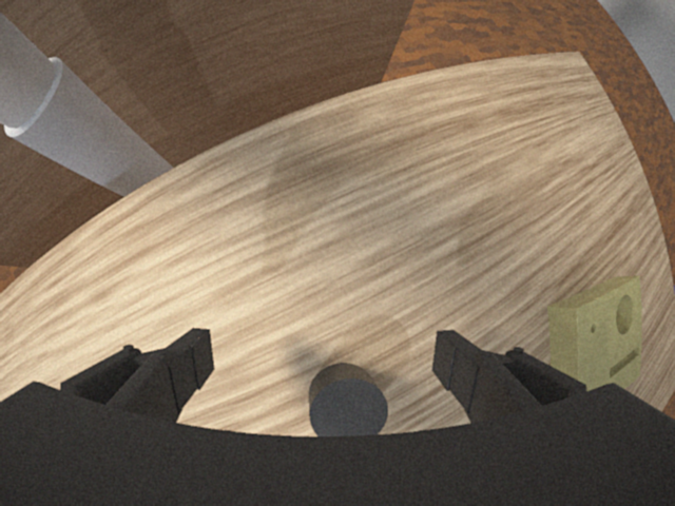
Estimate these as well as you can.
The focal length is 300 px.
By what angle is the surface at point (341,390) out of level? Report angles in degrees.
approx. 0 deg
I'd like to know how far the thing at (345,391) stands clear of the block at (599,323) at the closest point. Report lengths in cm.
approx. 15.2 centimeters
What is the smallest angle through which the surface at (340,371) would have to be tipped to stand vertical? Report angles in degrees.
approx. 0 deg
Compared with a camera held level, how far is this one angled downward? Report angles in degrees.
approx. 82 deg
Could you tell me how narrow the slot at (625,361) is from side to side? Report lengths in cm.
approx. 1.0 centimeters
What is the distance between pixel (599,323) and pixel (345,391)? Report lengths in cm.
approx. 20.5 centimeters
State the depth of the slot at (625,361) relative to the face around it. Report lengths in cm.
approx. 0.7 centimeters
